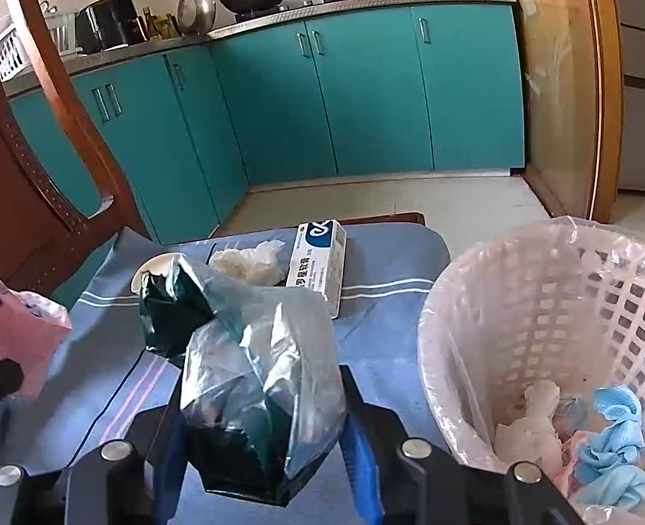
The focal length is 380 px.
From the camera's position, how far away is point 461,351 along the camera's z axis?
9.92 inches

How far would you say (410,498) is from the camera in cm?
6.5

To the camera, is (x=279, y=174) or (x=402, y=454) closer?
(x=402, y=454)

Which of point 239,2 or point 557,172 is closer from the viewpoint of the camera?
point 557,172

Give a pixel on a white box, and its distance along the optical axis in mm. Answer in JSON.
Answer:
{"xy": [321, 260], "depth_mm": 362}

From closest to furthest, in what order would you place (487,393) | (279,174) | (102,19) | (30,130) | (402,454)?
(402,454)
(487,393)
(30,130)
(102,19)
(279,174)

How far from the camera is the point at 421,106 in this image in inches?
56.25

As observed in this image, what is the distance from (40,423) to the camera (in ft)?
0.872

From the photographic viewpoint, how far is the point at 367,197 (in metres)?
1.538

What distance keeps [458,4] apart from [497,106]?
43.5 centimetres

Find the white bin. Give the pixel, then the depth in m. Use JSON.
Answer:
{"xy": [586, 344], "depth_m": 0.325}

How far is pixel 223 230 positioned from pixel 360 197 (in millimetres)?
576

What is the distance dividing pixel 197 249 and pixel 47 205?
206 mm

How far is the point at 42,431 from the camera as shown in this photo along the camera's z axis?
0.842ft

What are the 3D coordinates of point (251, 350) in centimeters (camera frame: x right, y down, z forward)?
(-1.8, 2.3, 9.6)

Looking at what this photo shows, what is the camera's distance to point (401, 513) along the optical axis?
0.061m

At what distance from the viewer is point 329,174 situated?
1670 mm

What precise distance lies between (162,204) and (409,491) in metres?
1.199

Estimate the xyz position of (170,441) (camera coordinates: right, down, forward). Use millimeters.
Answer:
(-34, 41, 76)
